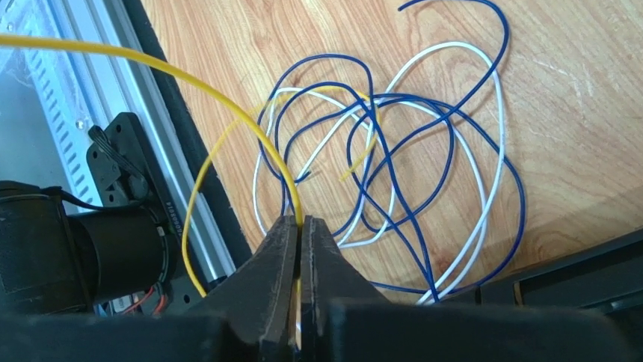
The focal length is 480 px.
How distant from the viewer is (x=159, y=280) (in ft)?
1.099

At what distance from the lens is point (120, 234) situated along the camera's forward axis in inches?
12.14

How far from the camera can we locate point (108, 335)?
3.3 centimetres

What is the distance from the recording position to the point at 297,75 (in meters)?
0.280

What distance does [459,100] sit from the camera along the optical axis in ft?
0.757

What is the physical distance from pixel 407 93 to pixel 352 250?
0.090m

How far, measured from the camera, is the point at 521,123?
21.7cm

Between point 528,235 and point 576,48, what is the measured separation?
0.082 meters

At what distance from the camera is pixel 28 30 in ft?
1.458

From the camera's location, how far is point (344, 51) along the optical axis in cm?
26.2

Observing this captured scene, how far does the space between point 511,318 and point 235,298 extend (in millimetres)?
56

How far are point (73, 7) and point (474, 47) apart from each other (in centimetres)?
34.6

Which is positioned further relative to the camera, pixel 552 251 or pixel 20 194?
pixel 20 194

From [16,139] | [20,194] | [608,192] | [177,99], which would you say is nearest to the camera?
[608,192]

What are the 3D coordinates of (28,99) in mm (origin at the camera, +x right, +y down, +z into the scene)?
(-287, -80, 454)

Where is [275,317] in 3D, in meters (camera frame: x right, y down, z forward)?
(-0.007, 0.021, 0.075)

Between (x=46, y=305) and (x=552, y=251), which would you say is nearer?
(x=552, y=251)

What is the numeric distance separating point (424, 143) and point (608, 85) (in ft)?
0.266

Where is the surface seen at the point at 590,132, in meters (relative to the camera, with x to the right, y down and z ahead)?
(0.111, -0.020, 0.203)

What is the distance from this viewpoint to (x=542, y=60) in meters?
0.210

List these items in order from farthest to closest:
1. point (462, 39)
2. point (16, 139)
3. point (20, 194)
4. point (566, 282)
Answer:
point (16, 139)
point (20, 194)
point (462, 39)
point (566, 282)

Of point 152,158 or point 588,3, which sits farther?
point 152,158

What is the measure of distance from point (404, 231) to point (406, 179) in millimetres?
27
